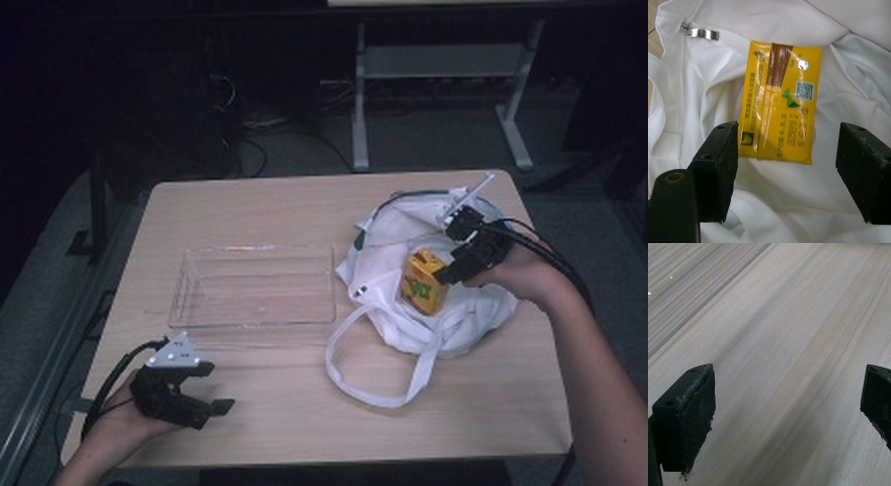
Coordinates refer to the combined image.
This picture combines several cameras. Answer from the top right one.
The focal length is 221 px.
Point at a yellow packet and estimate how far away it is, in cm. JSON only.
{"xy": [781, 101], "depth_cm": 11.4}
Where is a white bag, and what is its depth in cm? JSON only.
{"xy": [880, 76], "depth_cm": 21.5}
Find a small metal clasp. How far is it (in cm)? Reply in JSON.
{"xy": [698, 32], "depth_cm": 21.0}
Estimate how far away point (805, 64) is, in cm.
11.8
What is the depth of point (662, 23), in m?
0.185
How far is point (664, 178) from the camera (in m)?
0.064
